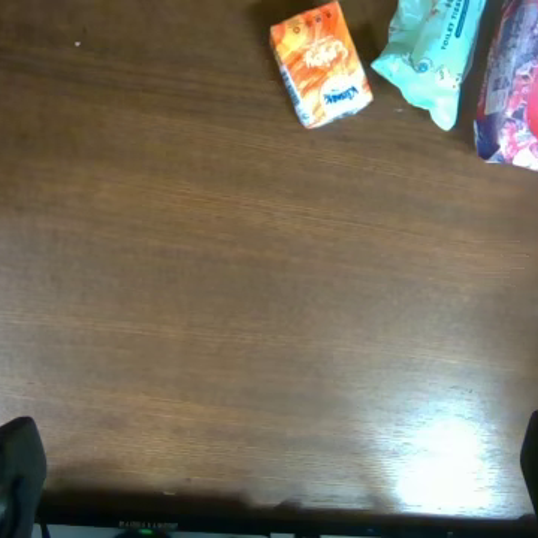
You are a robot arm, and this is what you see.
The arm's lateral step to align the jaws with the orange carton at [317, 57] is 2.2 cm to the right.
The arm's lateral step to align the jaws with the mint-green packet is 9.7 cm to the right.
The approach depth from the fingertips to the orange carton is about 30.7 cm.
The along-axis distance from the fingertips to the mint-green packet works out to 30.0 cm.
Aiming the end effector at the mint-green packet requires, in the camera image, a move up.
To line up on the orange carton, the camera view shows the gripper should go up.
